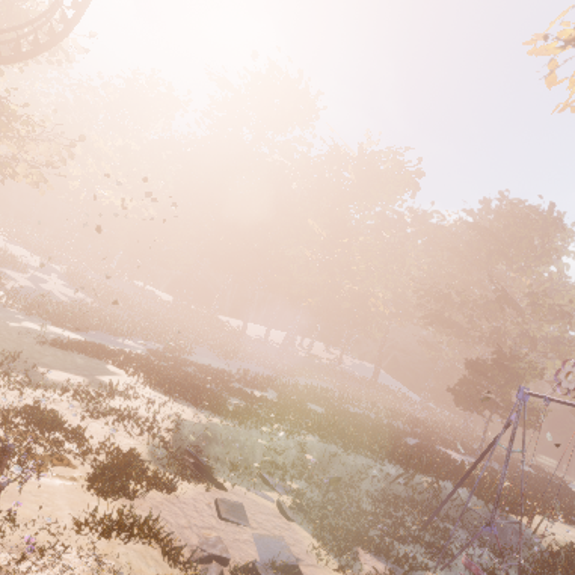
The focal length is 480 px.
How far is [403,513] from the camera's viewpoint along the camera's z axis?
2044 centimetres

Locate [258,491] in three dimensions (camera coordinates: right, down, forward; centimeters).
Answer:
(-104, 690, 1698)

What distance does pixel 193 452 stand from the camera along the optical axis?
733 inches

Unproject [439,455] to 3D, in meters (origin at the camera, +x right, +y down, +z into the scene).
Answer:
(9.82, 10.78, 32.96)

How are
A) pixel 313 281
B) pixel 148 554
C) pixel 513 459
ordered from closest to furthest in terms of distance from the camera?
1. pixel 148 554
2. pixel 513 459
3. pixel 313 281

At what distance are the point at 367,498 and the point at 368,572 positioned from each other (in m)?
6.81

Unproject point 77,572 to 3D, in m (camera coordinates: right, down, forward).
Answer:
(-3.64, 4.88, 8.44)

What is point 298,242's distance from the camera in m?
66.0

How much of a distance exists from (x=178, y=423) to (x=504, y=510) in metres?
14.4

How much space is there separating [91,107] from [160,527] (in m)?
60.8

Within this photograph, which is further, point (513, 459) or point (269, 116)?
point (269, 116)

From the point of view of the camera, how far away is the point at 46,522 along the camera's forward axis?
31.7ft

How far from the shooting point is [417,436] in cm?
3876

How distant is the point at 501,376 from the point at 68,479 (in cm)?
3509

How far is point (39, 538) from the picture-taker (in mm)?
9069

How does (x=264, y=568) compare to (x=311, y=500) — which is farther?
(x=311, y=500)

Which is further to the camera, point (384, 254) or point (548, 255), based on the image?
point (384, 254)

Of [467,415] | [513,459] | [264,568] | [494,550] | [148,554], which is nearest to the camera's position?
[148,554]

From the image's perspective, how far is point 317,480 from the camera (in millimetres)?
20725

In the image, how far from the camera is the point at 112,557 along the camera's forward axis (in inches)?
367

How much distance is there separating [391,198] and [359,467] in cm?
5677

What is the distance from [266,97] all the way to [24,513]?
6641 cm

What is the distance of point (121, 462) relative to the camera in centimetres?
1364
